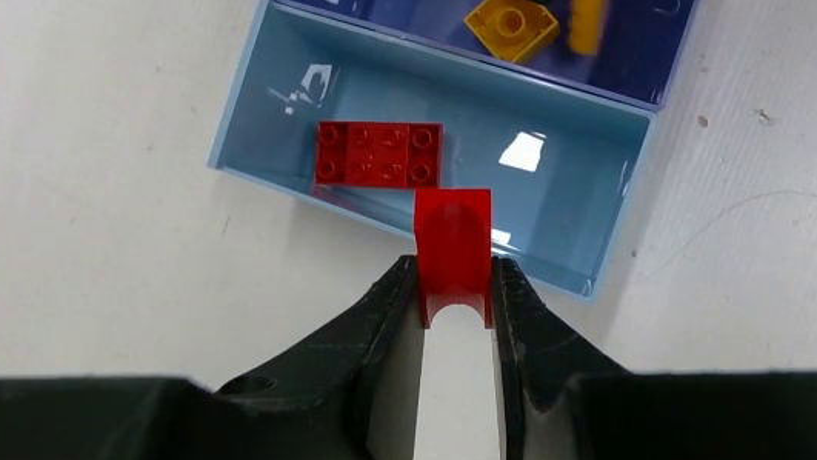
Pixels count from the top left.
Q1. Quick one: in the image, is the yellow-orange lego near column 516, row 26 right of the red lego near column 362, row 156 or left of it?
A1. right

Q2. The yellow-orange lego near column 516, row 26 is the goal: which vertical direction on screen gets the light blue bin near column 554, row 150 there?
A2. up

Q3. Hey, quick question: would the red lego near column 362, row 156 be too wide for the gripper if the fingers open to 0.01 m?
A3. yes

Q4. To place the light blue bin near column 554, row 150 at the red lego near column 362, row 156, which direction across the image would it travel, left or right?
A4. left

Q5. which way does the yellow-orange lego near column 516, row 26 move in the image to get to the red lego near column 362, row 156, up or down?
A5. down

